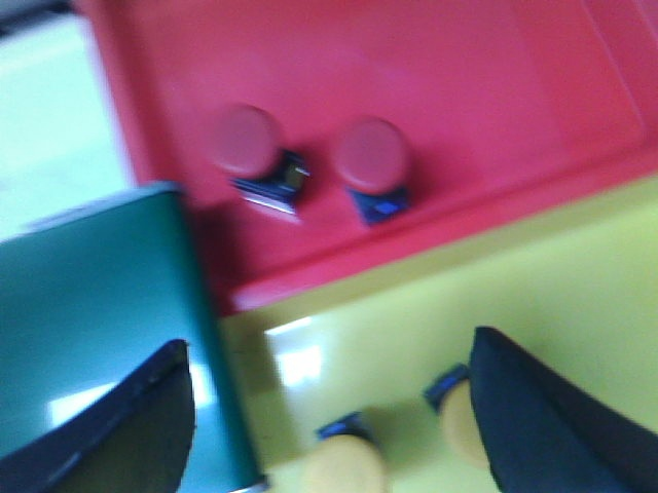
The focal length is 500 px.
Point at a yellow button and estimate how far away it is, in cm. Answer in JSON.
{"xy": [345, 464], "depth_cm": 22.6}
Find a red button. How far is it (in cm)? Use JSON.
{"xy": [371, 158], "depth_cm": 24.6}
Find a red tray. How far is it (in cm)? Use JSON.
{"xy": [521, 102], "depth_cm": 32.3}
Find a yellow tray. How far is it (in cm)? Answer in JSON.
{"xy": [565, 279], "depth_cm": 30.3}
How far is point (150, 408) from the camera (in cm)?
8.8
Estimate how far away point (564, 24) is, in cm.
33.0
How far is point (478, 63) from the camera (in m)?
0.331
